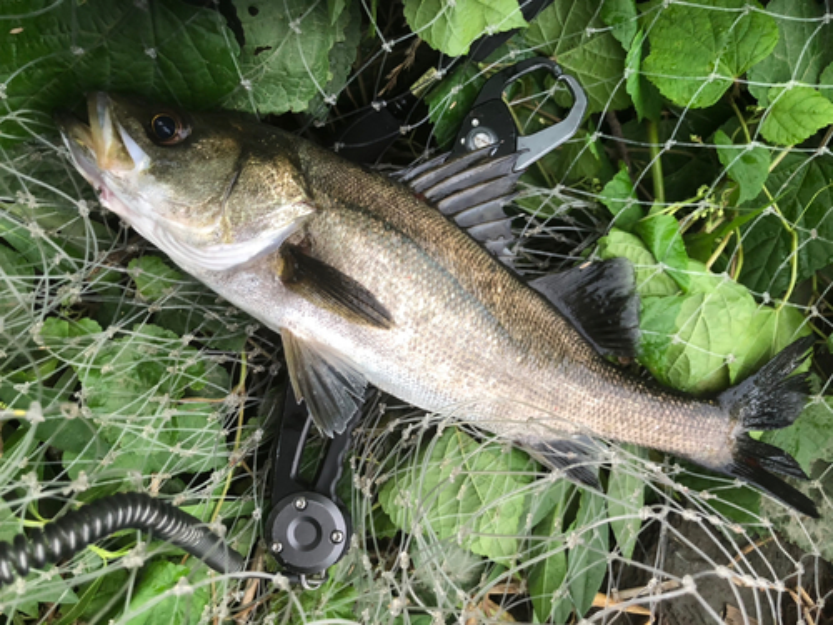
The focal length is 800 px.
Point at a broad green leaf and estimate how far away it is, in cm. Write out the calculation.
Pixel: (463, 494)
Edge pixels: (385, 482), (528, 505)
Apparent size = √((528 - 385)² + (505 - 482)²) = 145 px
Physical size ≈ 7.0 cm
Depth = focal length × physical size / apparent size = 800 × 7.0 / 145 = 38.6 cm
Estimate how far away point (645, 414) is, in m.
0.374
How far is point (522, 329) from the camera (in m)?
0.364
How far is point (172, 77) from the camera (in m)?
0.341
